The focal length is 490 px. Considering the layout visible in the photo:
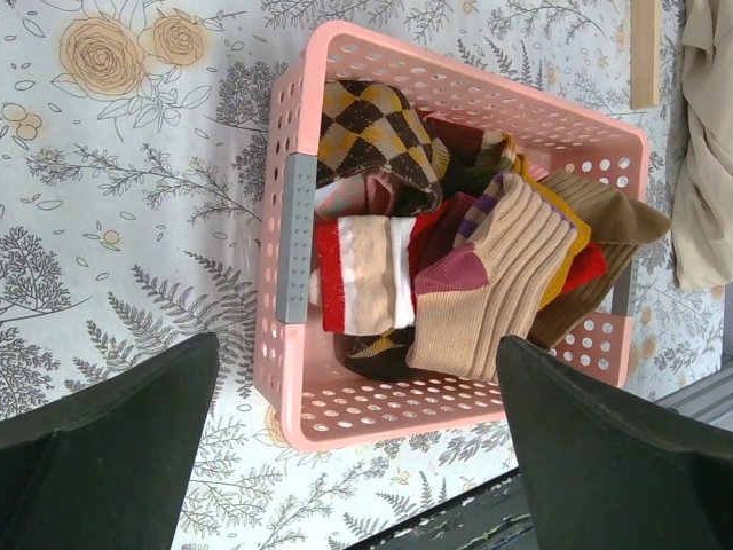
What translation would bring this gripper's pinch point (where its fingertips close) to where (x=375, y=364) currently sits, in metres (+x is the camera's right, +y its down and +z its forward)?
(0.008, 0.041, 0.186)

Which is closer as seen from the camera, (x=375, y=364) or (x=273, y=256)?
(x=273, y=256)

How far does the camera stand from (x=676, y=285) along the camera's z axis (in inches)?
23.26

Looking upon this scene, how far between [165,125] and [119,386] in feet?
0.69

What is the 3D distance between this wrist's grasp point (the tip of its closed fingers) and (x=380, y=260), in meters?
0.15

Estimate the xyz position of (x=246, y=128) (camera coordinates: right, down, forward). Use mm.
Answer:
(-72, -88, 296)

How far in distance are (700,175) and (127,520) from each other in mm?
612

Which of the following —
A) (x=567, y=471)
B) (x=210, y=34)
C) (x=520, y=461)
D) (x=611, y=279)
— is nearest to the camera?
(x=567, y=471)

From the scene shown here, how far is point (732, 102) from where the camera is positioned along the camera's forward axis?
0.50m

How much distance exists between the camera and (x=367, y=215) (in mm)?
294

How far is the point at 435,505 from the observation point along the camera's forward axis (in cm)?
40.8

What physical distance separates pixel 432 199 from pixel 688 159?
43.0 cm

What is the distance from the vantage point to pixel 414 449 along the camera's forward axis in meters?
0.39

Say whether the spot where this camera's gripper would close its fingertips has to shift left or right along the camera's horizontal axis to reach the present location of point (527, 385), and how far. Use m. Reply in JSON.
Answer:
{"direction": "right", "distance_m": 0.042}

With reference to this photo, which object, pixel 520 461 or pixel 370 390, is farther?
pixel 370 390

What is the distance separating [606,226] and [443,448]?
0.719 feet

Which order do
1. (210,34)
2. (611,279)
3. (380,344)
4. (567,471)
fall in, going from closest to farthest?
1. (567,471)
2. (210,34)
3. (380,344)
4. (611,279)

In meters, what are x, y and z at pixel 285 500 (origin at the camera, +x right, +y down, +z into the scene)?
(-0.055, 0.153, 0.331)

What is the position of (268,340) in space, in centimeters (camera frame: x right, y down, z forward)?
(-5.7, 3.8, 28.4)

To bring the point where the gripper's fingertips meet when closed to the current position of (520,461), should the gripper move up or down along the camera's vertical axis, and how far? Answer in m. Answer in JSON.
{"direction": "down", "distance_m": 0.028}

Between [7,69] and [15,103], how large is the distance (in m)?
0.02

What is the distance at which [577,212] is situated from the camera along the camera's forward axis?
0.38 metres

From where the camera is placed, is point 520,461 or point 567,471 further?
point 520,461

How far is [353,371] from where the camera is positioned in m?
0.34

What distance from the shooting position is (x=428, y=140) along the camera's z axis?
0.30 m

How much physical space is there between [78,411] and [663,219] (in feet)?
1.28

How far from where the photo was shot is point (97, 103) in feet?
0.83
